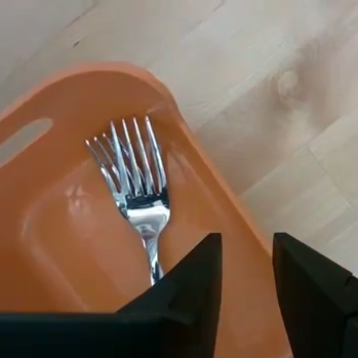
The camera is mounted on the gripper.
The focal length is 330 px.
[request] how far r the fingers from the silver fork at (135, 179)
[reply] 103 mm
